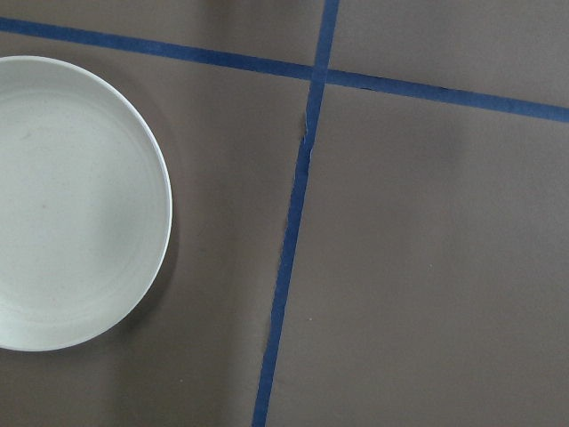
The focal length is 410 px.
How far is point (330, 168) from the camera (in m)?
0.300
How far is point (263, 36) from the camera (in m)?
0.296
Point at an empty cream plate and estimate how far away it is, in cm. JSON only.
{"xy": [71, 205], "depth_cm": 30.5}
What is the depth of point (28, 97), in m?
0.297
